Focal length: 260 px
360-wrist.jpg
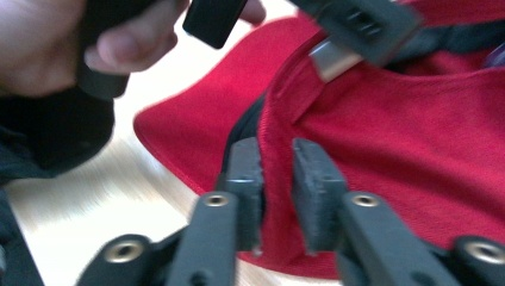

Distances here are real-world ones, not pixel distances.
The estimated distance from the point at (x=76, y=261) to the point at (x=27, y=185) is 3 inches.
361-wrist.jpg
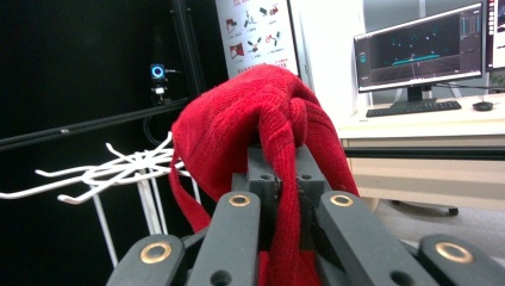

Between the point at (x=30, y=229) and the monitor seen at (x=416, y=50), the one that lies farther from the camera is the monitor seen at (x=416, y=50).
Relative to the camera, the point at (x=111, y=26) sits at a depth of 47 inches.
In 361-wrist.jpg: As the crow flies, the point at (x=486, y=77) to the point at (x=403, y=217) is 35 inches.
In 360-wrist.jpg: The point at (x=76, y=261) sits 6 inches from the camera.
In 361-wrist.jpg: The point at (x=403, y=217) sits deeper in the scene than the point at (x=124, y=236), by 15 inches.
